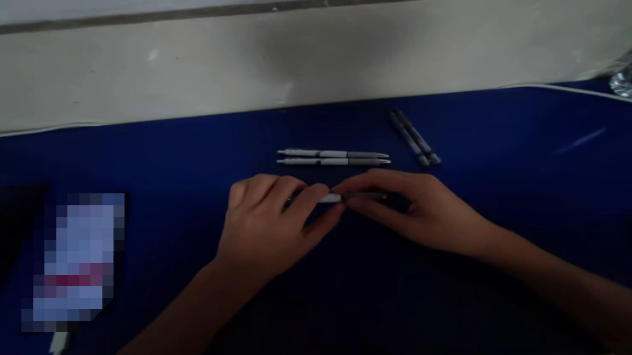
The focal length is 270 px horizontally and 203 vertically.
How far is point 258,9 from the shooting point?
0.790ft

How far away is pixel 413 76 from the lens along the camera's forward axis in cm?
35.6

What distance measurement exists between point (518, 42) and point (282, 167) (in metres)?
0.384

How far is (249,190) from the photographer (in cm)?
24.1

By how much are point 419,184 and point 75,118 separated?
48.1 cm

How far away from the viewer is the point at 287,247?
24.0 centimetres

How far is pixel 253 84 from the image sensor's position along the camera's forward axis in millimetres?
343

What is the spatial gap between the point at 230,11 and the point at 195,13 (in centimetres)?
3.7

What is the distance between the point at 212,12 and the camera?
0.242 m

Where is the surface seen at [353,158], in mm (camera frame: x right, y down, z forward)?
(50, -33, 345)

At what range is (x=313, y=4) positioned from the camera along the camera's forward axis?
0.793 ft

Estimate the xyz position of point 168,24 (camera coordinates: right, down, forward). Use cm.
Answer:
(-15.6, -21.3, 24.9)

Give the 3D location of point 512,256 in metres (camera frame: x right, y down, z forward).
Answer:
(0.156, 0.080, 0.227)

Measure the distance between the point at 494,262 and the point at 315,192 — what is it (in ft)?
0.530

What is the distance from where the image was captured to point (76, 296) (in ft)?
1.041

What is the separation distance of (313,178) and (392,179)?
12.3 centimetres

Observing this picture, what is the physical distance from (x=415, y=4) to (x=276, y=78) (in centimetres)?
19.6

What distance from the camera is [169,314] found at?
252 millimetres
